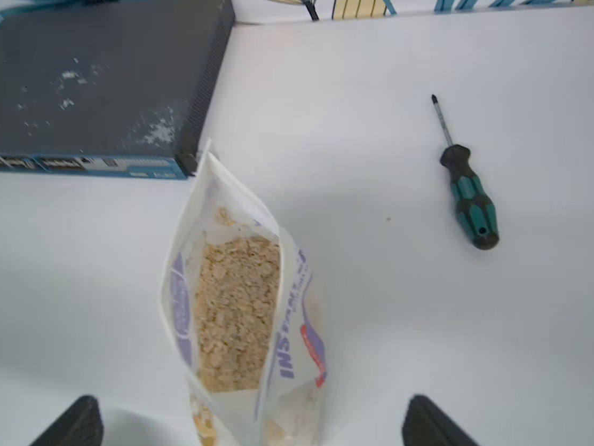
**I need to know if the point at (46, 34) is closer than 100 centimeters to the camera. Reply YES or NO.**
YES

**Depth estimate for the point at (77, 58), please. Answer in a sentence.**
Seen from the camera, the point at (77, 58) lies at a depth of 49.4 centimeters.

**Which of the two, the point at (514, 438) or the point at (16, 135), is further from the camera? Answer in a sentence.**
Comparing the point at (16, 135) and the point at (514, 438), the more distant object is the point at (16, 135).

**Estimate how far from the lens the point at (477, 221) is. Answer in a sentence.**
Measured from the camera, the point at (477, 221) is 33.9 centimeters away.

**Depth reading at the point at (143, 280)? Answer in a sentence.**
Relative to the camera, the point at (143, 280) sits at a depth of 37.8 centimeters.

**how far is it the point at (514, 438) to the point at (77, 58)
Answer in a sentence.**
The Euclidean distance from the point at (514, 438) to the point at (77, 58) measures 64.8 centimeters.

